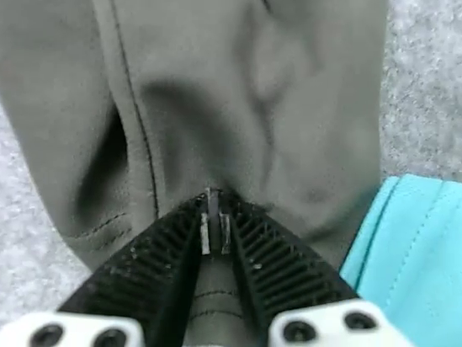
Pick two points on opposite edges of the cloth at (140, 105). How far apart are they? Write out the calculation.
Physical span: about 12.9 cm
Opposite edges: (4, 105), (378, 105)
Span in pixels = 378 - 4 = 374 px
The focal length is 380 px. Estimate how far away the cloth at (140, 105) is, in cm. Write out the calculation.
Depth = focal length * physical span / span in pixels = 380 * 12.9 / 374 = 13.1 cm
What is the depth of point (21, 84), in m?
0.13
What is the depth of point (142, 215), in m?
0.13
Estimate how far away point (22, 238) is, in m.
0.15
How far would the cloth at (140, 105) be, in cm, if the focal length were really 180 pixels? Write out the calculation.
Depth = focal length * physical span / span in pixels = 180 * 12.9 / 374 = 6.2 cm
